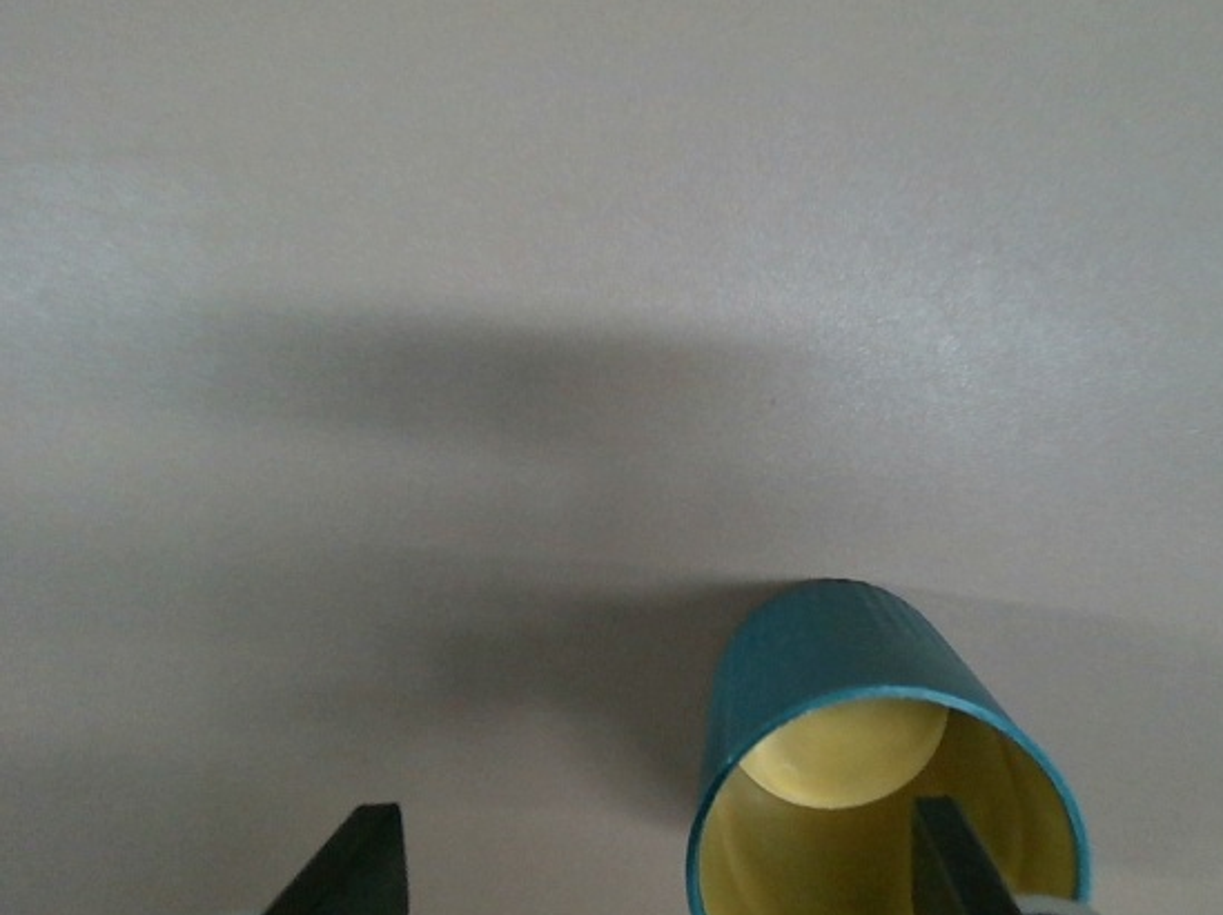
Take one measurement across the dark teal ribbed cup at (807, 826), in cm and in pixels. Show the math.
Real size ≈ 7.5 cm
Edge pixels: (691, 904), (994, 703)
Size in the image = √((994 - 691)² + (904 - 703)²) = 364 px
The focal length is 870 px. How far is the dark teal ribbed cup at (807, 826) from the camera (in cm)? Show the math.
Distance = focal length · real size / size in the image = 870 · 7.5 / 364 = 17.9 cm
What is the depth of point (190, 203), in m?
0.24
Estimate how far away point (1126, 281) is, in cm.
24.3
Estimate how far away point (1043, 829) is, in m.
0.19
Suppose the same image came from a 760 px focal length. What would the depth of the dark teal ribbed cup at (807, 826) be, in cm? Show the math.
Distance = focal length · real size / size in the image = 760 · 7.5 / 364 = 15.7 cm
